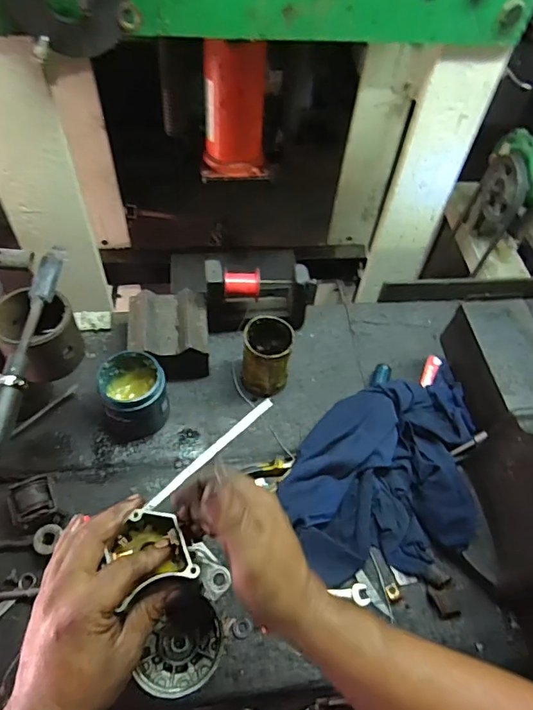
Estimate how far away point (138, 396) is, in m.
0.665
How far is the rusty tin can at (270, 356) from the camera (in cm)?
75.0
